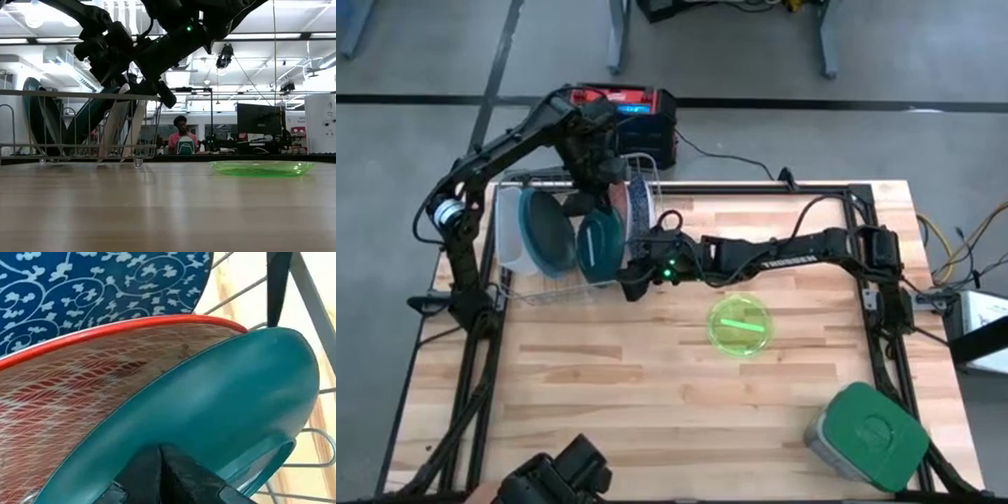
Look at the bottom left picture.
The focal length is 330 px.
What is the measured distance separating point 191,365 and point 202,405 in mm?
13

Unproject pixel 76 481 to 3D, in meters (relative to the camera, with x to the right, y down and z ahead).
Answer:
(-0.028, 0.031, 0.095)

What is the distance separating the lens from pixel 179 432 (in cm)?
10.2

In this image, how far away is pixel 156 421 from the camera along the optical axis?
0.326ft

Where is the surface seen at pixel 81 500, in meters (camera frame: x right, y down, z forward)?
(-0.026, 0.037, 0.094)

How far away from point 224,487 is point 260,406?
0.05 metres

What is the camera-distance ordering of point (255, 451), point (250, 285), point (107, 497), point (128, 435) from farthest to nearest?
point (250, 285) → point (255, 451) → point (128, 435) → point (107, 497)

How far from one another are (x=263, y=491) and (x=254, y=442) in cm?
23.4

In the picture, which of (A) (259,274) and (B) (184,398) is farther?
(A) (259,274)

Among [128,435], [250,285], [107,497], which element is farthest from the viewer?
[250,285]

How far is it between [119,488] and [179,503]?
17 mm

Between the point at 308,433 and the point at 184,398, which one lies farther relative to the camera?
the point at 308,433

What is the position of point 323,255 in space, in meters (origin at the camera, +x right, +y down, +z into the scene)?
(0.175, -0.139, 0.404)

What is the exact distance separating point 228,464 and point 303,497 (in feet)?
0.90

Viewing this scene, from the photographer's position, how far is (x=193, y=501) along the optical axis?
0.07 metres

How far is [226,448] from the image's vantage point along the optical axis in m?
0.11

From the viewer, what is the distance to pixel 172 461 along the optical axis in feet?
0.29

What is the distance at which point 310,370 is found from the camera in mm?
129

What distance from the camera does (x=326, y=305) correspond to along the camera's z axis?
1.298 ft

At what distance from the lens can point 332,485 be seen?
0.36 m

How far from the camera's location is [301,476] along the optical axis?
34.9 cm

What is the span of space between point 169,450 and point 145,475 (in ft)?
0.07

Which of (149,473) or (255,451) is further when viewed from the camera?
(255,451)
